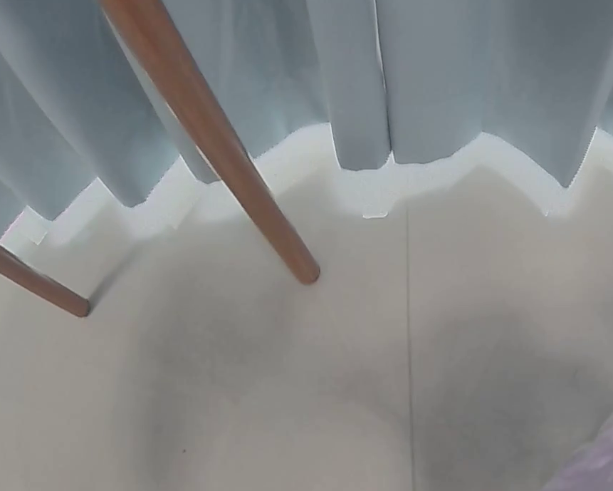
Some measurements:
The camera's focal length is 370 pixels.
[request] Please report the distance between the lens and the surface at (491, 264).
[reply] Close to 37.6 centimetres.
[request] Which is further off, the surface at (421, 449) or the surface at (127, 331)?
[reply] The farther one is the surface at (127, 331).
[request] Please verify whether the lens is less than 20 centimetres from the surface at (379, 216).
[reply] No.
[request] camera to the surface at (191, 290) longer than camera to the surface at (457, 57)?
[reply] Yes.
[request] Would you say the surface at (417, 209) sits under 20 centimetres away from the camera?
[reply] No.
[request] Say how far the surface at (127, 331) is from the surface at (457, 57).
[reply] I get 49.5 centimetres.
